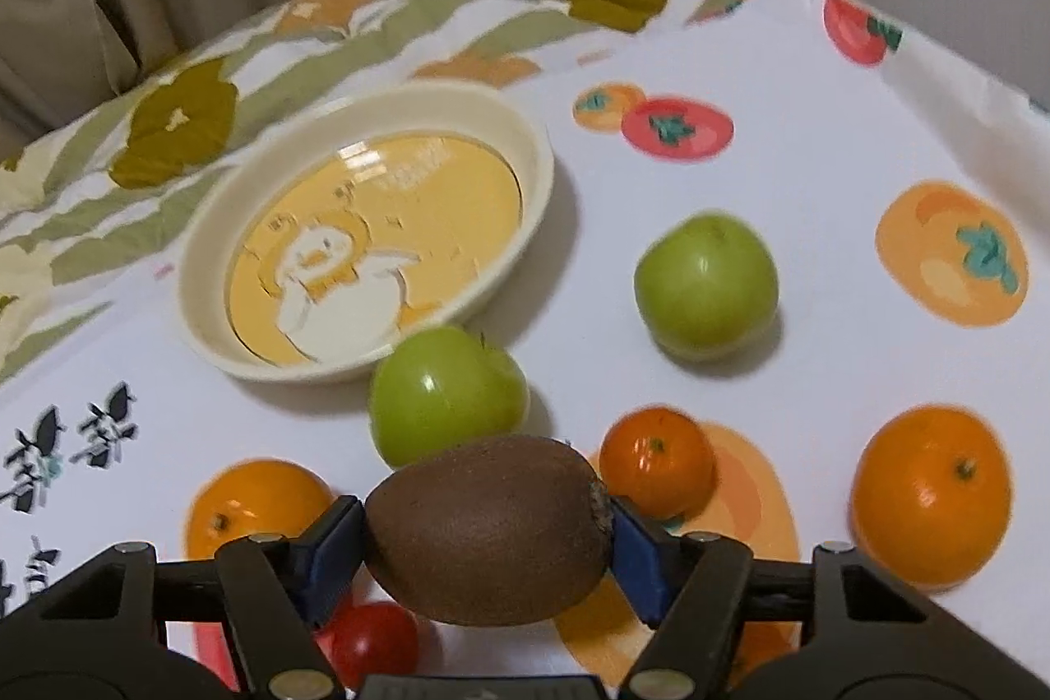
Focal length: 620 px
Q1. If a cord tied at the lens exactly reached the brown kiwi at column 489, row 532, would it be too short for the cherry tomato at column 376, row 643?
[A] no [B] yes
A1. B

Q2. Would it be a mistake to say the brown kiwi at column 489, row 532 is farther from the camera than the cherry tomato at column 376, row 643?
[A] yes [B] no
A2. A

